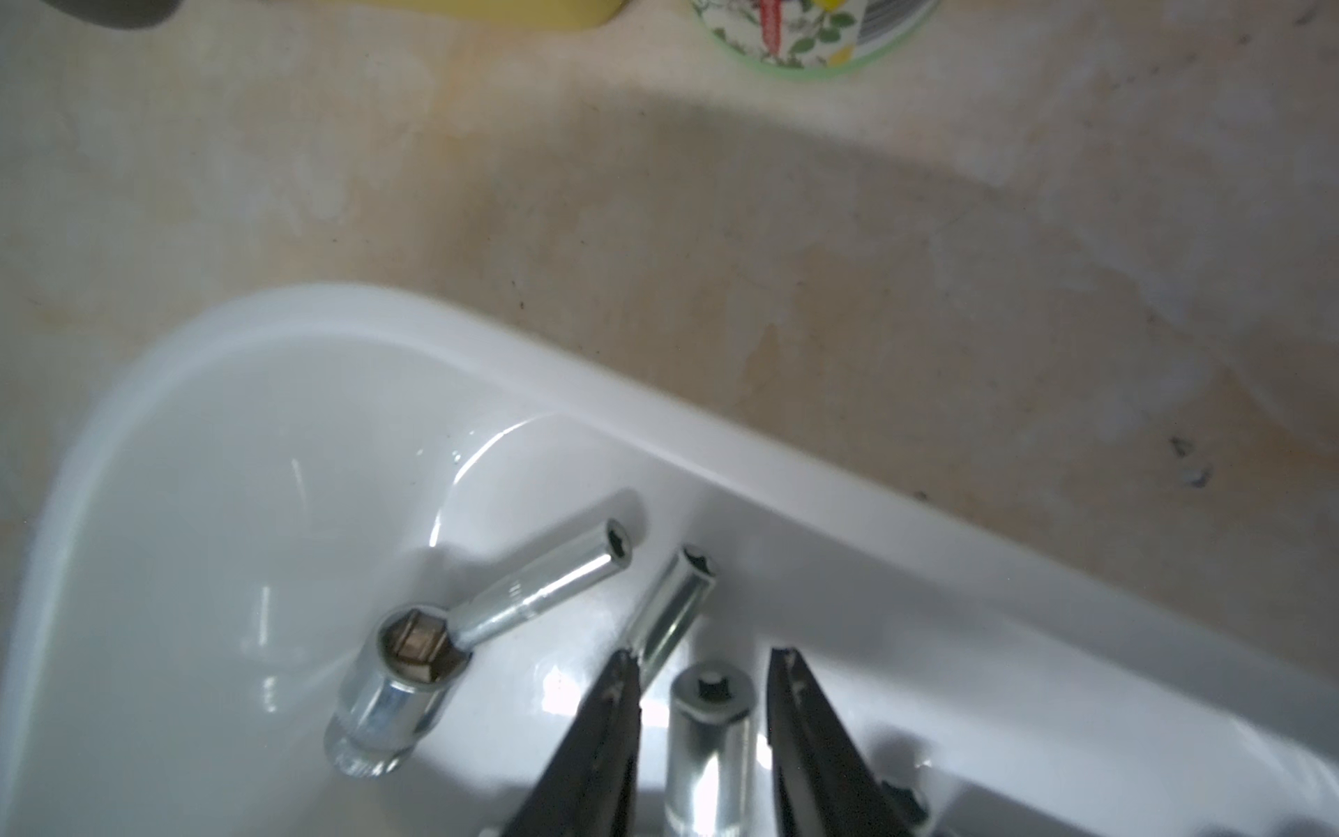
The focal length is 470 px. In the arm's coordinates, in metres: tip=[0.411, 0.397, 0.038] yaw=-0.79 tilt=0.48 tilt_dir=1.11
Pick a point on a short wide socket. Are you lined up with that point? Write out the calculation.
Short wide socket: pixel (395, 688)
Going straight down, the gripper lands at: (701, 636)
Error right in the picture ≈ -0.065 m
Error up in the picture ≈ -0.007 m
Picture right, in the arm's axes = (cos(yaw), sin(yaw)) = (cos(-0.79), sin(-0.79)) = (0.704, -0.710)
Picture up, in the arm's axes = (-sin(yaw), cos(yaw)) = (0.710, 0.704)
Move = error right × picture right + error up × picture up = -0.065 × (0.704, -0.710) + (-0.007) × (0.710, 0.704) = (-0.051, 0.041) m
Goal = tip + move = (0.411, 0.397) + (-0.051, 0.041) = (0.360, 0.438) m
Distance to move = √((-0.051)² + 0.041²) = 0.065 m
Lined up (within 0.02 m)? 0.065 ≥ 0.02, so no
